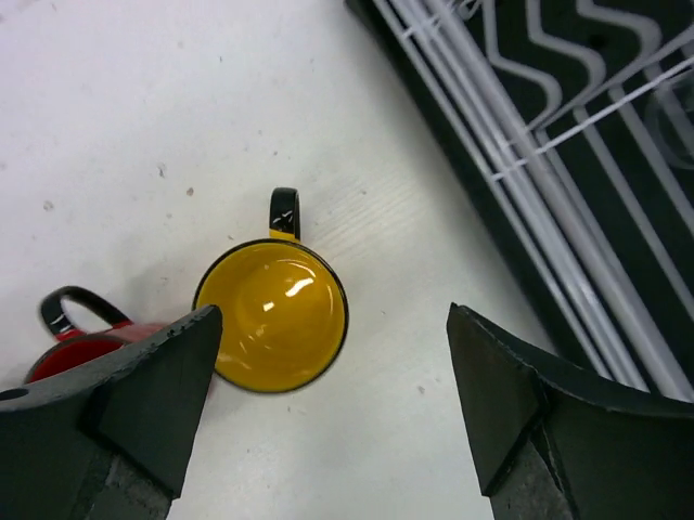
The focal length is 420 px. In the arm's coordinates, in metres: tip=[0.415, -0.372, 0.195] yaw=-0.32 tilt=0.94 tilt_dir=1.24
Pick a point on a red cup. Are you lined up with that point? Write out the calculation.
Red cup: at (78, 347)
Spot straight below the gripper: (334, 321)
Offset right in the picture: about -0.145 m
Offset up in the picture: about -0.014 m
Picture right, in the arm's axes = (cos(yaw), sin(yaw)) = (cos(-0.32), sin(-0.32)) = (0.949, -0.315)
Picture up, in the arm's axes = (-sin(yaw), cos(yaw)) = (0.315, 0.949)
Move = offset right * picture right + offset up * picture up = -0.145 * (0.949, -0.315) + (-0.014) * (0.315, 0.949) = (-0.142, 0.032) m
Goal = tip + move = (0.415, -0.372) + (-0.142, 0.032) = (0.273, -0.340) m
Length of the move = sqrt((-0.142)^2 + 0.032^2) = 0.146 m
Lined up (within 0.02 m)? 0.146 >= 0.02, so no
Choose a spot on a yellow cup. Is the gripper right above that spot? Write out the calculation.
Yellow cup: at (280, 298)
Spot straight below the gripper: (334, 321)
Offset right in the picture: about -0.035 m
Offset up in the picture: about 0.014 m
Picture right, in the arm's axes = (cos(yaw), sin(yaw)) = (cos(-0.32), sin(-0.32)) = (0.949, -0.315)
Picture up, in the arm's axes = (-sin(yaw), cos(yaw)) = (0.315, 0.949)
Move = offset right * picture right + offset up * picture up = -0.035 * (0.949, -0.315) + 0.014 * (0.315, 0.949) = (-0.029, 0.024) m
Goal = tip + move = (0.415, -0.372) + (-0.029, 0.024) = (0.386, -0.348) m
Length of the move = sqrt((-0.029)^2 + 0.024^2) = 0.038 m
Lined up (within 0.02 m)? 0.038 >= 0.02, so no
